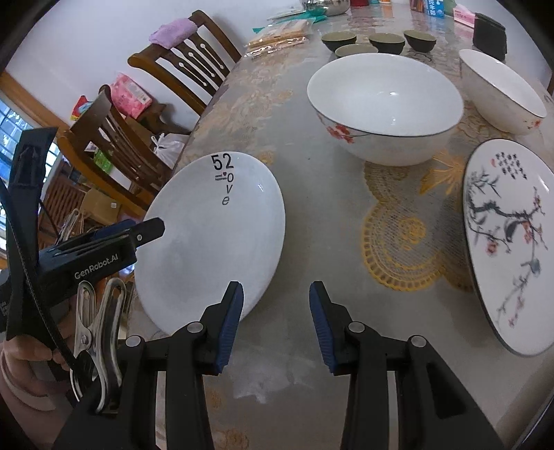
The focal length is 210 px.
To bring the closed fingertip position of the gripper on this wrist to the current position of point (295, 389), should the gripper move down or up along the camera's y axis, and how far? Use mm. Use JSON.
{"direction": "down", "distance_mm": 80}

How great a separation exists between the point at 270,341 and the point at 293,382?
37 mm

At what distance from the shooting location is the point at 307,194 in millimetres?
180

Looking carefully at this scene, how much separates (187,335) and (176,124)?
1.756 m

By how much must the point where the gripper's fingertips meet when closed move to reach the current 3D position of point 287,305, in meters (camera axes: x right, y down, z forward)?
(0.006, 0.019, 0.024)

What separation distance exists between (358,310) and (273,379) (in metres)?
0.083

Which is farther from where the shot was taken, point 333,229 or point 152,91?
point 152,91

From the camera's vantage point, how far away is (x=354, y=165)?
173mm

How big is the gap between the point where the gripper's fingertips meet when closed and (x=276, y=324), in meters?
0.040

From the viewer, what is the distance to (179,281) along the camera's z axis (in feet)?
0.529

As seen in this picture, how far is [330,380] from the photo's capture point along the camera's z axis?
0.396 ft

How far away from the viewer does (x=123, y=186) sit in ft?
1.692

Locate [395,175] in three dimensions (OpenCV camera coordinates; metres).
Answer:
(0.099, -0.048, 0.156)

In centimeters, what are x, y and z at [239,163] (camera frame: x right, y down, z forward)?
(-3.5, -6.3, 18.6)

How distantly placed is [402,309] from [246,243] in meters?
0.120

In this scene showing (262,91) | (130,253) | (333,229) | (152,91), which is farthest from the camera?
(152,91)

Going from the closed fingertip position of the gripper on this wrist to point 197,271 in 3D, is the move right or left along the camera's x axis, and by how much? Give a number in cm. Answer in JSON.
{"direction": "left", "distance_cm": 6.4}

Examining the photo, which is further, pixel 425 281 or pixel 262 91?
pixel 262 91

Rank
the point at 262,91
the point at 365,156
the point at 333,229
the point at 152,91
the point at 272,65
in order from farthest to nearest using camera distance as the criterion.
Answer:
the point at 152,91
the point at 272,65
the point at 262,91
the point at 333,229
the point at 365,156

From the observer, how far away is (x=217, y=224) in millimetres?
164

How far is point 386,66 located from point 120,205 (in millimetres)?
1595

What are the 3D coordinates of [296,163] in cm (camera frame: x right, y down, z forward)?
(1.8, -6.6, 19.6)

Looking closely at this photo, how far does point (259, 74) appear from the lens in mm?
300

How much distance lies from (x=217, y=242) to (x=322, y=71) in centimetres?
17.2

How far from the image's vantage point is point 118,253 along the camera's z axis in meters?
0.109

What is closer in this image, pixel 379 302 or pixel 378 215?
pixel 379 302

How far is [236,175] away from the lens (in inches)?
6.65
